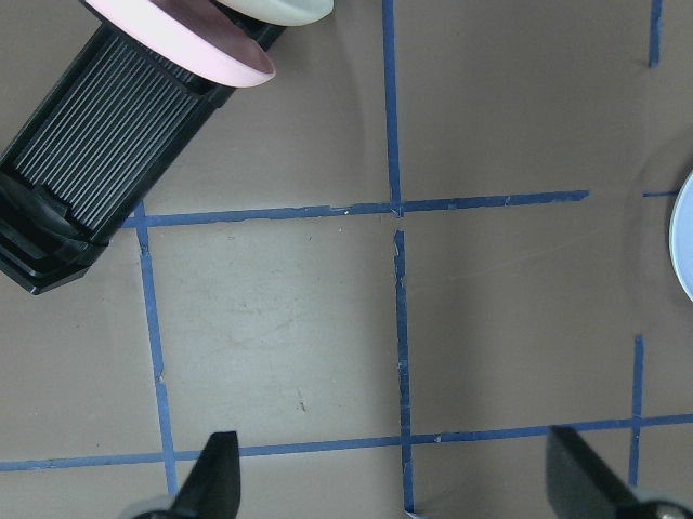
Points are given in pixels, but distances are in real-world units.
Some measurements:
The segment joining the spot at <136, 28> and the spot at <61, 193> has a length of 23.3 cm.
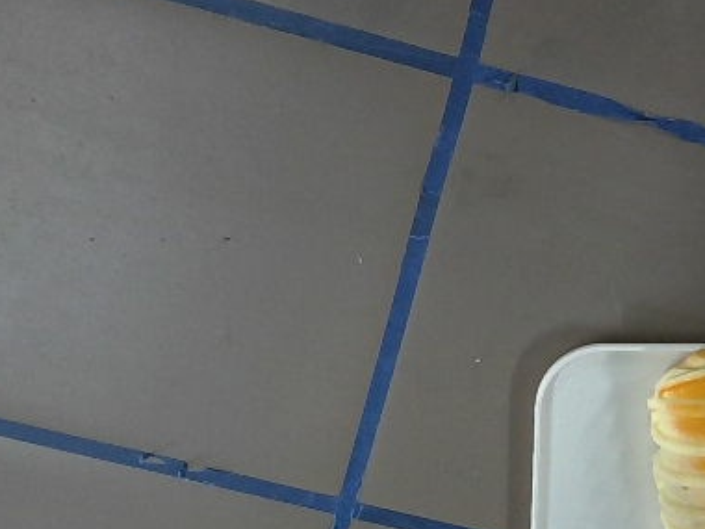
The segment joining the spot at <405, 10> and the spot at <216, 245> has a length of 14.6 cm.
